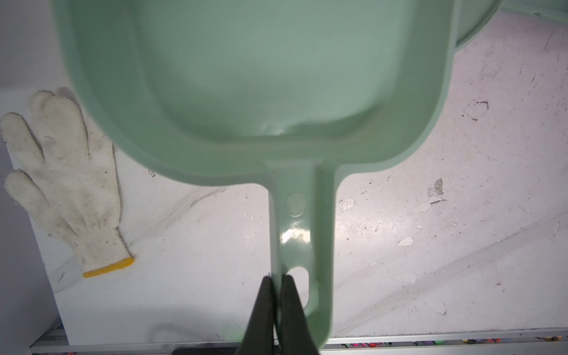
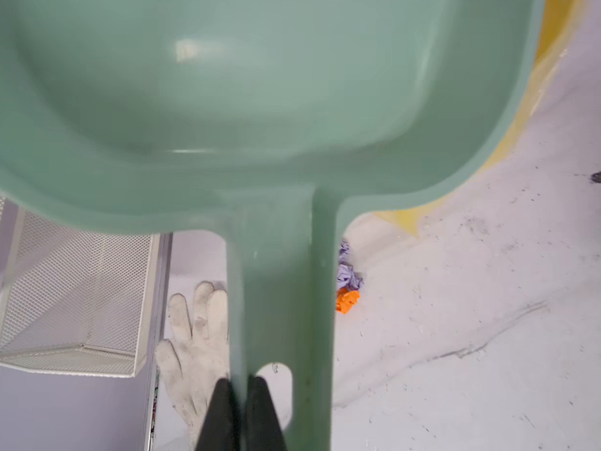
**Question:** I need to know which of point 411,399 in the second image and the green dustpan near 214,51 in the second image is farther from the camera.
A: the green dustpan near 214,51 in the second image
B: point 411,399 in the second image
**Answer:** B

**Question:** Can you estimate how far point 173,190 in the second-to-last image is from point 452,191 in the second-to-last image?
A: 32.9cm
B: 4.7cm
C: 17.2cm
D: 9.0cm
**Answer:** A

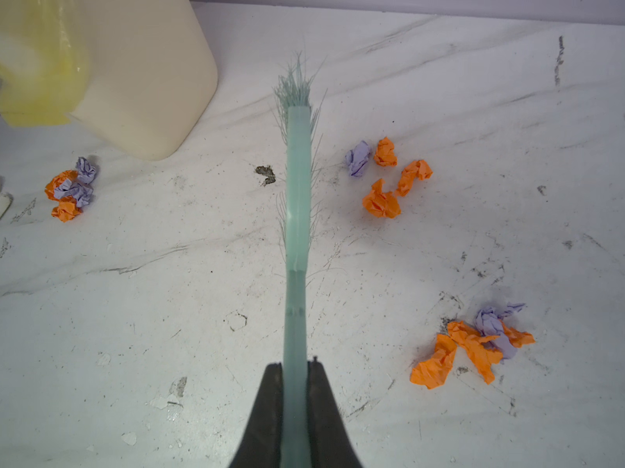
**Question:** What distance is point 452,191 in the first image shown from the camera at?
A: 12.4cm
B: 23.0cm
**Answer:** B

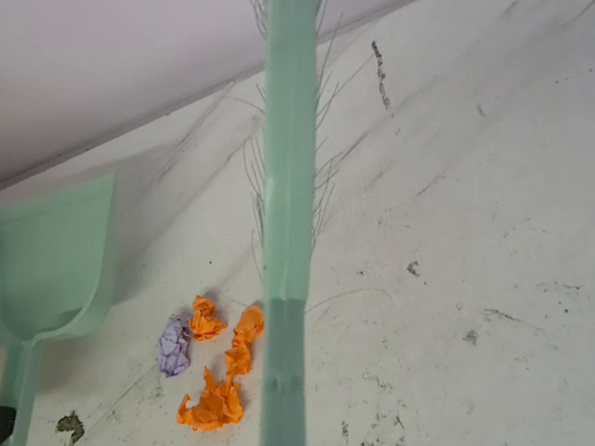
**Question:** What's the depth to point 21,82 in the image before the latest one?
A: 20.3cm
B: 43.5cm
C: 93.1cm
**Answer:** A

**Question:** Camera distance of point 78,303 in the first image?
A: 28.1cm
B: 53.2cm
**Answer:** A

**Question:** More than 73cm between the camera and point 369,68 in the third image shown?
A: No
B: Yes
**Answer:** A

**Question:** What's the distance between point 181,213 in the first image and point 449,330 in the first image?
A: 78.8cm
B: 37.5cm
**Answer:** B

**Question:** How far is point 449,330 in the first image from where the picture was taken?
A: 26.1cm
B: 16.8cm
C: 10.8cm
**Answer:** A

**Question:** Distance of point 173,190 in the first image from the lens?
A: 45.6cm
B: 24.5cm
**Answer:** B

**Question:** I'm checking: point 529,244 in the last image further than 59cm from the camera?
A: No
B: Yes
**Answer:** A

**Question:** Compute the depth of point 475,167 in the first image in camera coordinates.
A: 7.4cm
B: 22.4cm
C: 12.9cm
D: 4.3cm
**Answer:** B

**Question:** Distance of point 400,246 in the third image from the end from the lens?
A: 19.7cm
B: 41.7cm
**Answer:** B

